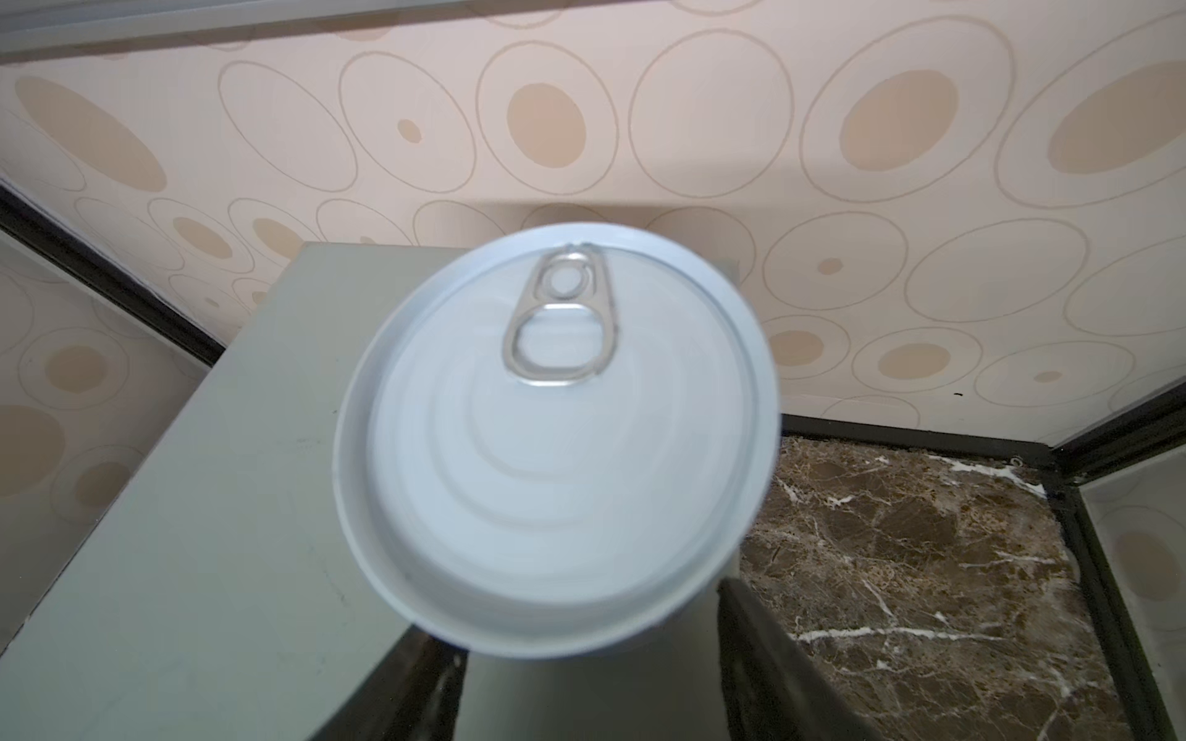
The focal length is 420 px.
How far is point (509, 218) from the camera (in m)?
0.377
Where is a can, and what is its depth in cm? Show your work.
Location: (558, 436)
Opposite edges: (440, 638), (673, 242)
Apparent size = √((673 − 440)² + (638 − 242)²) = 459 px
True size ≈ 8.2 cm
Depth = focal length × true size ÷ apparent size = 420 × 8.2 ÷ 459 = 7.5 cm
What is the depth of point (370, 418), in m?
0.087
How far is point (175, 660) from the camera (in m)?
0.117
